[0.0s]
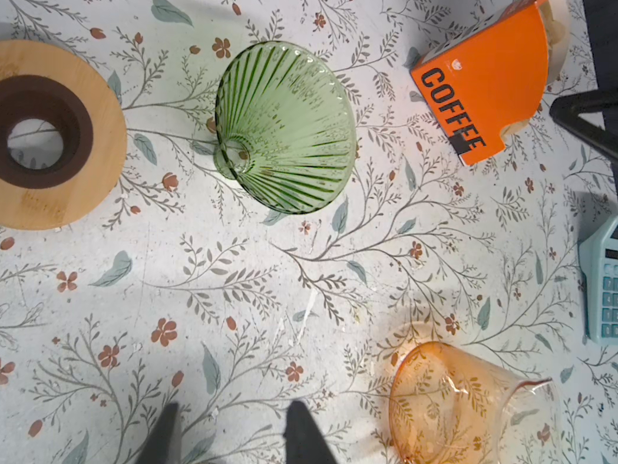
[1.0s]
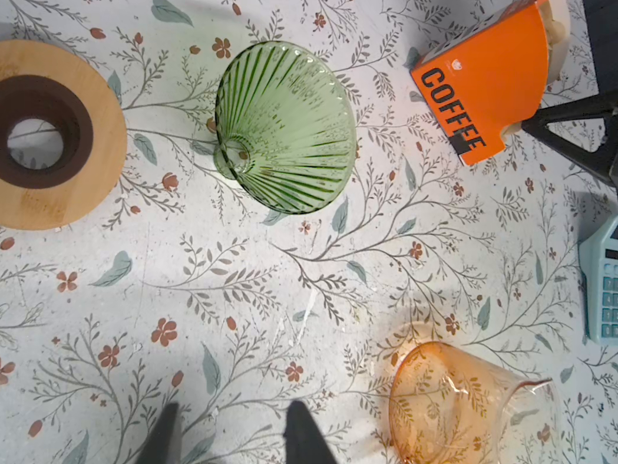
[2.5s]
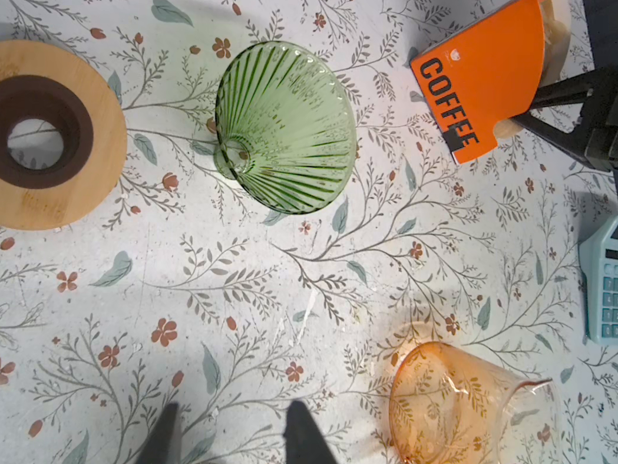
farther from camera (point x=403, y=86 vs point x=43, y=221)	point x=403, y=86
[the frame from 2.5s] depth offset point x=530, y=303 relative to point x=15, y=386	297 mm
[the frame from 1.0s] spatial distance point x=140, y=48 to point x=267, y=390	244 mm
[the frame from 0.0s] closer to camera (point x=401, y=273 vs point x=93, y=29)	point x=93, y=29
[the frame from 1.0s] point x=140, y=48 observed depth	254 mm
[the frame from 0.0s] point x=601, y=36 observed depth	721 mm
